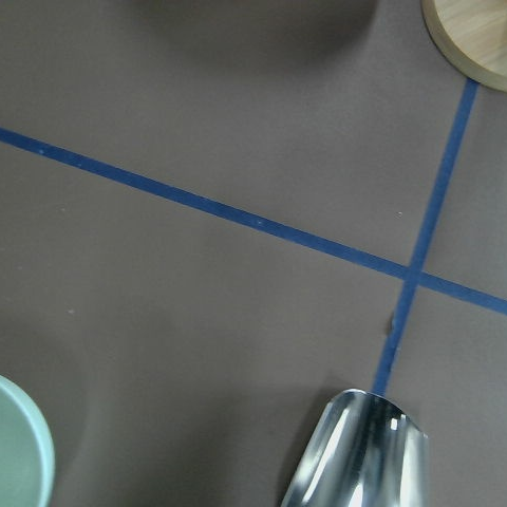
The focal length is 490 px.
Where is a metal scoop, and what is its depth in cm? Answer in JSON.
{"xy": [364, 458], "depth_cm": 32.2}
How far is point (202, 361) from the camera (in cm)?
34.8
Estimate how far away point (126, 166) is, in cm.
36.2
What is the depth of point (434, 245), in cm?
35.8
